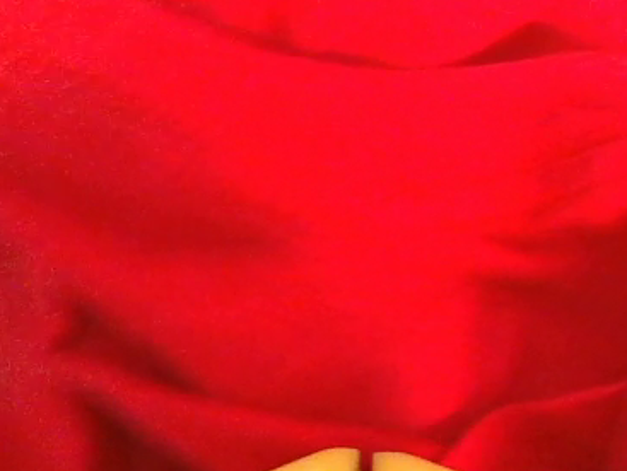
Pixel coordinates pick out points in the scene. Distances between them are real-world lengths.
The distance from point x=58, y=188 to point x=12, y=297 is 2 cm.
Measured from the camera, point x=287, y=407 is 13 cm away.
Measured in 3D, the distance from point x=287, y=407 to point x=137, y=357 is 3 cm.
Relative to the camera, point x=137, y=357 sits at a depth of 13 cm.
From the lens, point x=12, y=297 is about 13 cm away.
